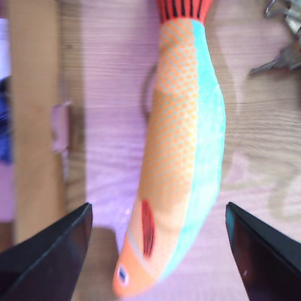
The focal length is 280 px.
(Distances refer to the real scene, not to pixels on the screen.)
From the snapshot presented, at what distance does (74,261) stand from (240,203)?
0.475 feet

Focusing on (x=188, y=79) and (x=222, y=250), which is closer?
(x=188, y=79)

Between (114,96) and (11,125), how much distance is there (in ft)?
0.273

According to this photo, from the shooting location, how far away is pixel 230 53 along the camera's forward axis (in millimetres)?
211

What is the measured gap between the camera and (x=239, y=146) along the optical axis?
0.214 metres

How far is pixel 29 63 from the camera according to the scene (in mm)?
186

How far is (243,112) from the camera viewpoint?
21.2 cm

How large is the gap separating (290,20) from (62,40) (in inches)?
6.79

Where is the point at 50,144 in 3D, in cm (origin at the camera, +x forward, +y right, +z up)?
(21.2, -7.4, 0.4)

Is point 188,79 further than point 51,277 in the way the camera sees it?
Yes

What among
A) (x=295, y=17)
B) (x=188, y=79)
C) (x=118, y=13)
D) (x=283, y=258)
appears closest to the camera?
(x=283, y=258)

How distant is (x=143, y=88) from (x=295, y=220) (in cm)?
15.1

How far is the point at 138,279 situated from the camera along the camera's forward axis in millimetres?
195

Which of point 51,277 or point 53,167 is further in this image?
point 53,167

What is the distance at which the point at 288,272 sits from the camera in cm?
8.1

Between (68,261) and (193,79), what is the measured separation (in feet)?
0.395

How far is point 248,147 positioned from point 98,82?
0.127m

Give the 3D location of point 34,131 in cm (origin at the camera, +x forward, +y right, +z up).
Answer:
(19.2, -7.7, 1.2)

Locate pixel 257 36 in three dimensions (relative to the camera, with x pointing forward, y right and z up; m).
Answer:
(0.208, 0.078, 0.084)

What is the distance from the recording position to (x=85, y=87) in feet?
0.757

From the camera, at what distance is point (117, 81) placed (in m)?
0.226

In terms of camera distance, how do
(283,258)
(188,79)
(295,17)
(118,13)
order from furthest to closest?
1. (118,13)
2. (295,17)
3. (188,79)
4. (283,258)

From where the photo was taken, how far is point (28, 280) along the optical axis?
0.257 feet
